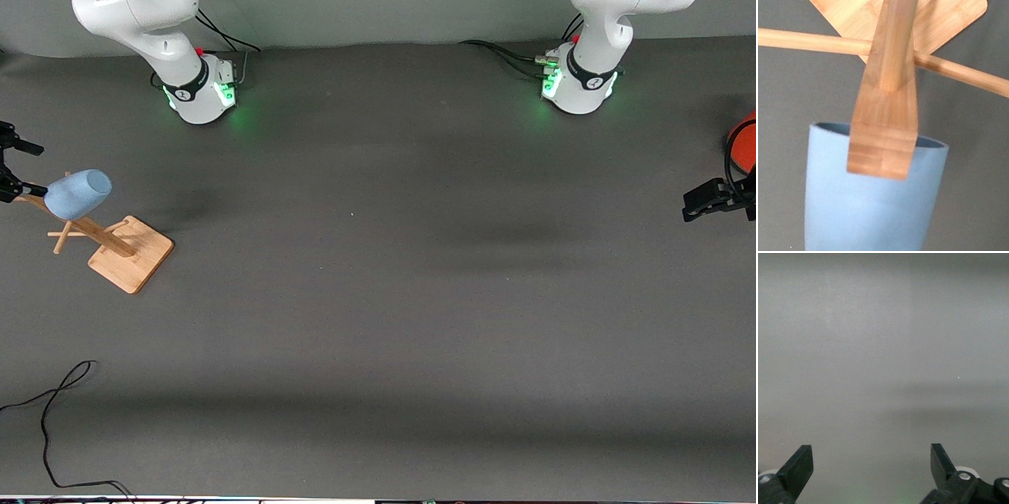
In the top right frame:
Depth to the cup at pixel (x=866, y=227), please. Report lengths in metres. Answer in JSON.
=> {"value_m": 0.173}
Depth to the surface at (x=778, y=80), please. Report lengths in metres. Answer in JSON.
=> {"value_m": 0.494}
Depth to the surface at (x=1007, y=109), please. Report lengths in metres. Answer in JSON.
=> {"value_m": 0.494}
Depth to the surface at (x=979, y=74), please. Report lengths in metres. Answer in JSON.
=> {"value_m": 0.228}
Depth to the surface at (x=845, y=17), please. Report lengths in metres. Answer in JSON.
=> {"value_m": 0.438}
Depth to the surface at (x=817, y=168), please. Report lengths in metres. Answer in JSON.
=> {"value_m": 0.183}
